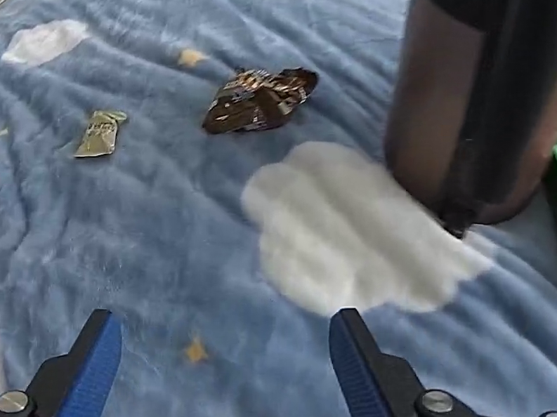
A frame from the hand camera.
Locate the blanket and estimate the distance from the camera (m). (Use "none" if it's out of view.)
(112, 226), 0.326 m
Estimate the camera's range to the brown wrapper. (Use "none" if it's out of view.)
In camera coordinates, the brown wrapper has a depth of 0.344 m.
